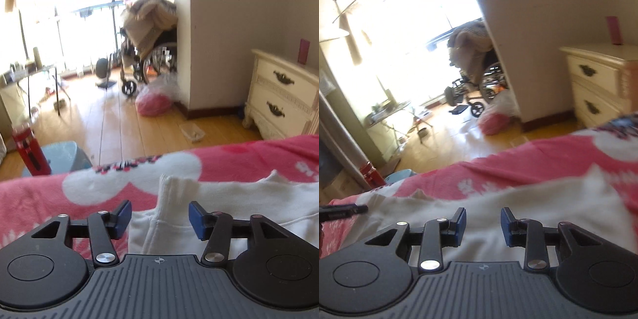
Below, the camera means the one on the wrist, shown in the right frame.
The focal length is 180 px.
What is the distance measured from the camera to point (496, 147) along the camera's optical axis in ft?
4.34

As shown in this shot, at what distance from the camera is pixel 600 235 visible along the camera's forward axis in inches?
5.67

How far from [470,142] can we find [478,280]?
1.51 meters

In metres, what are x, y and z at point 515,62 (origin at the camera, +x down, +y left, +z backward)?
(-0.631, -0.235, -1.048)

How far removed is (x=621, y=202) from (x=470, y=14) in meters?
2.98

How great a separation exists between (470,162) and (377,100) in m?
2.21

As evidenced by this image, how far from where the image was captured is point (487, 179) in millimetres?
308

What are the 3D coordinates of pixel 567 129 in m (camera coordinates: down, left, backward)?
(-0.208, -0.608, -1.143)

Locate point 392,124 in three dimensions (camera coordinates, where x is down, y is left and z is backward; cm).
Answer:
(-45.8, 110.9, -215.3)

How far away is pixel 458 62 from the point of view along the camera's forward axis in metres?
1.37

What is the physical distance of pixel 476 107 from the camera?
185.4 cm

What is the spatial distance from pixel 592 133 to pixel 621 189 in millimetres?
138

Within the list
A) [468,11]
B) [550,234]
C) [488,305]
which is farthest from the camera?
[468,11]

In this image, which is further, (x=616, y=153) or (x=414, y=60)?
(x=414, y=60)

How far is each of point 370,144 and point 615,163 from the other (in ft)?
6.99

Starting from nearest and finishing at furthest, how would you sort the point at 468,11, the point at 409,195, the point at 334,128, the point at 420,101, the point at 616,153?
the point at 616,153 < the point at 409,195 < the point at 334,128 < the point at 468,11 < the point at 420,101

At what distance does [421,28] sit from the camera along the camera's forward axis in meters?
2.25

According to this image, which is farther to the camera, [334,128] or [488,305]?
[334,128]

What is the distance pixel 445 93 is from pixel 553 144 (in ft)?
5.84

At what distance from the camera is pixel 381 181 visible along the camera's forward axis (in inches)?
33.21

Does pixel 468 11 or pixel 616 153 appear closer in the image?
pixel 616 153

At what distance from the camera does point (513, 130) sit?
140.6 centimetres

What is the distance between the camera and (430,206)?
0.29m
